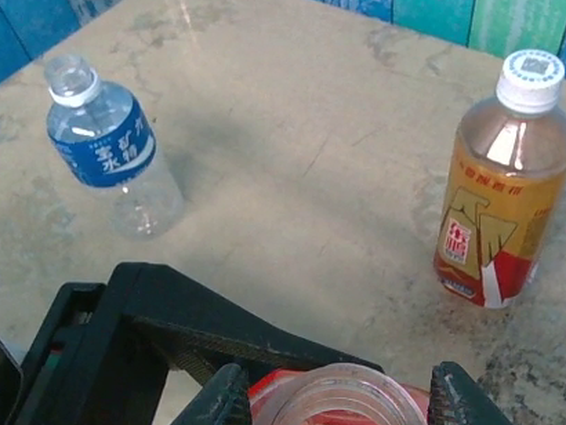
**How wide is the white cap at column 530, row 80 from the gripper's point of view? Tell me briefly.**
The white cap at column 530, row 80 has a width of 2.9 cm.

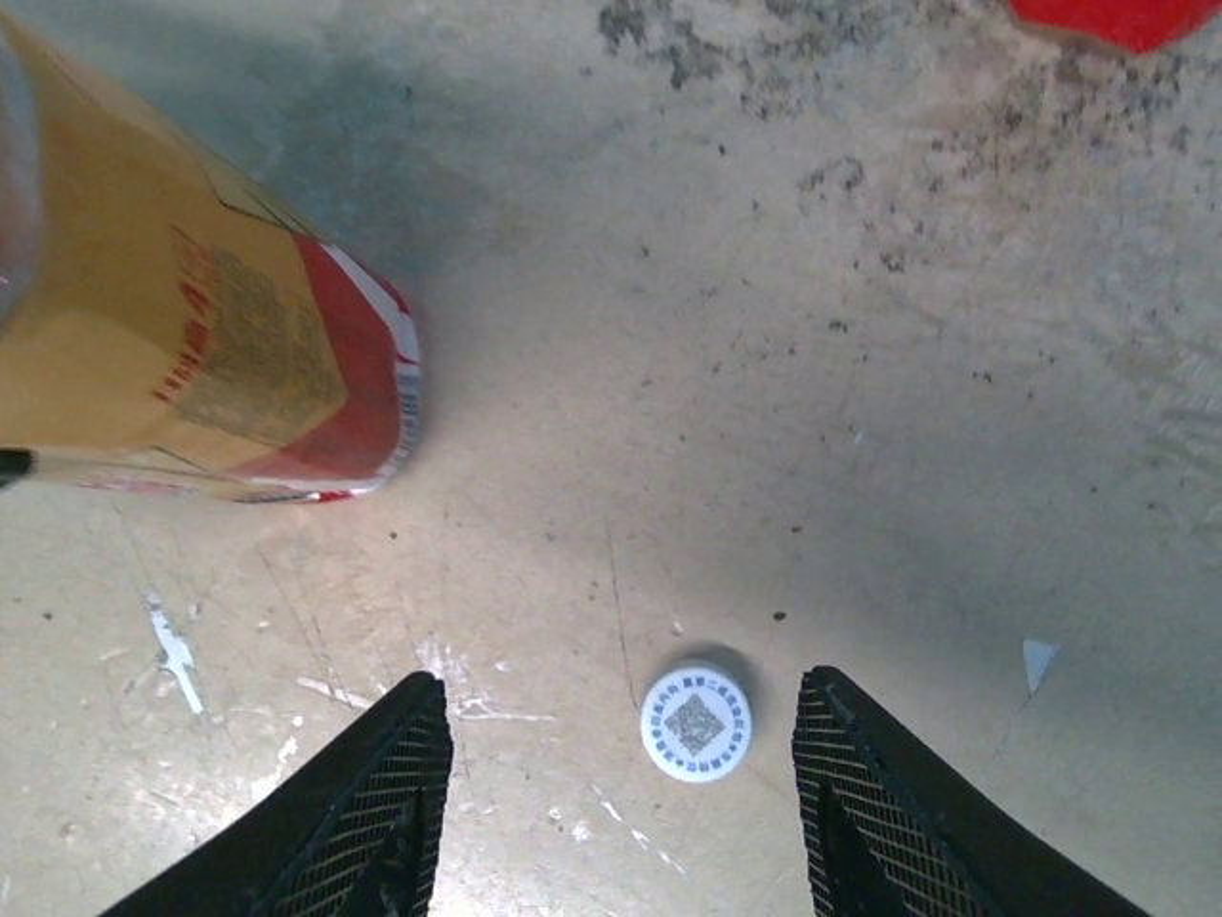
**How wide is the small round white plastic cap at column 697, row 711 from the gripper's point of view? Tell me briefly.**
The small round white plastic cap at column 697, row 711 has a width of 2.9 cm.

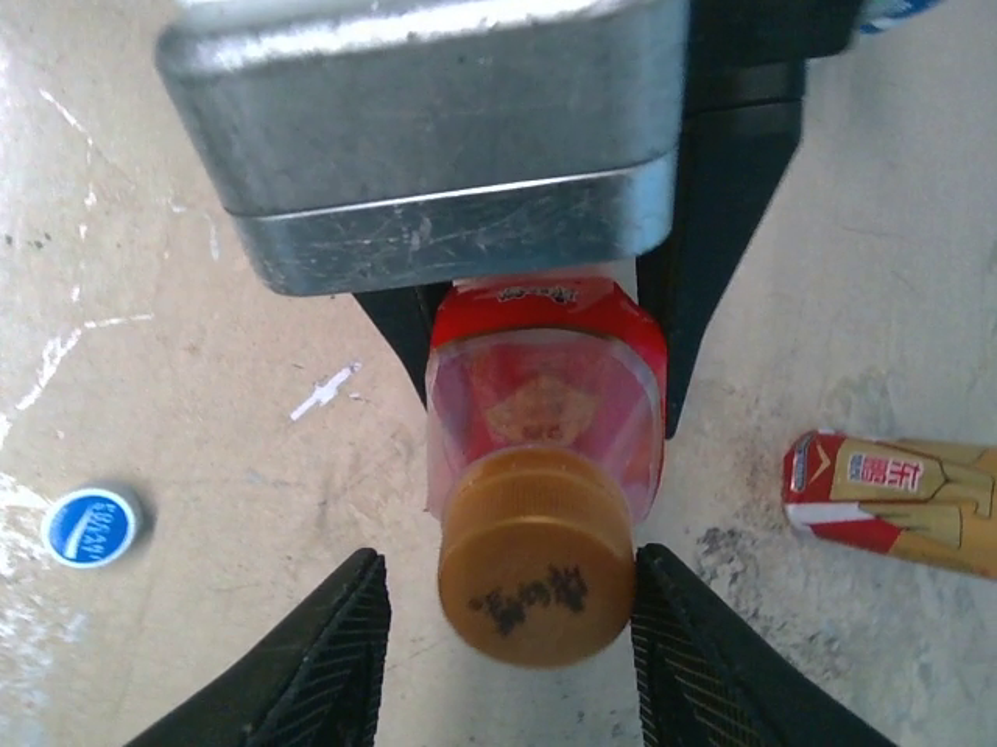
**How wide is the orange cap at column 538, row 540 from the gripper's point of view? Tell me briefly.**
The orange cap at column 538, row 540 has a width of 2.7 cm.

